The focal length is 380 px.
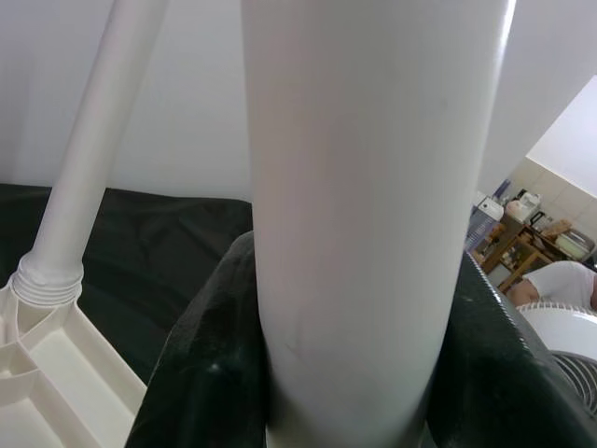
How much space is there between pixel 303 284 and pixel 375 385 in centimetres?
1.9

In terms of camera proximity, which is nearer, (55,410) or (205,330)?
(205,330)

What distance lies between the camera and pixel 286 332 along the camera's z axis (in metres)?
0.058

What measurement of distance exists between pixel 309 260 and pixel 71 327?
33.2cm

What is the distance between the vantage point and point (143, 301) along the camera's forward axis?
0.401 m

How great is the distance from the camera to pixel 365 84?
0.173ft

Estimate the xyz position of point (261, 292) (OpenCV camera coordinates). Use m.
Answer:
(-0.007, 0.011, 0.061)

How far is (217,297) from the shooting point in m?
0.063

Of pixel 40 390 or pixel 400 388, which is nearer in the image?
pixel 400 388

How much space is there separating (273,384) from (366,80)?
4.9 cm

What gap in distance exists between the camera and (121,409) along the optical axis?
0.957ft

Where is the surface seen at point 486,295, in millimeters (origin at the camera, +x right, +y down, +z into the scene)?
(30, 12, 62)

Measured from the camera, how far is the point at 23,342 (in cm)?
28.6

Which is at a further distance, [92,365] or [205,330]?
[92,365]

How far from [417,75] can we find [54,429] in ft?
1.096

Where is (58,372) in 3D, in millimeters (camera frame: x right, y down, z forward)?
(-188, 115, 286)

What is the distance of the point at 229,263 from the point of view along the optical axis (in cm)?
7.1

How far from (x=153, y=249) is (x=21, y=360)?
0.686 feet

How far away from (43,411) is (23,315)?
7.3 cm

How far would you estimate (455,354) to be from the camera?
5.7 cm

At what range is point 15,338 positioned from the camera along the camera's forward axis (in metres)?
0.283
